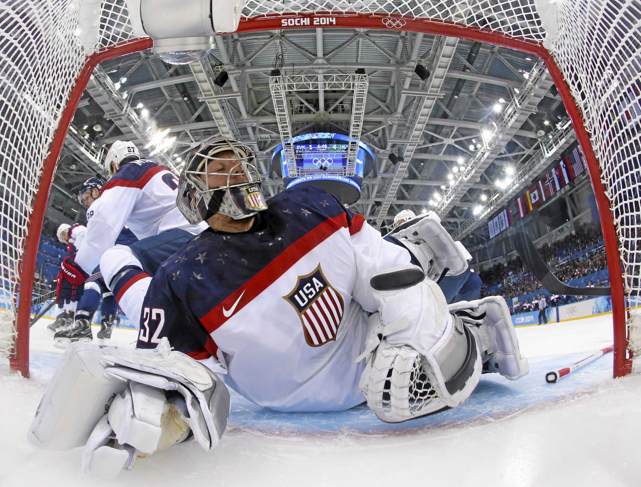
direct distance the hockey glove at (70, 281)–the hockey skate at (74, 334) = 61 centimeters
camera depth of the goalie mask = 169 centimeters
real distance the goalie mask at (220, 182) to the white hockey helmet at (119, 155) = 164 centimeters
farther item, the hockey skate at (74, 334) vs pixel (117, 2) = the hockey skate at (74, 334)
farther object (the white hockey helmet at (119, 155) | the hockey glove at (70, 281)) = the hockey glove
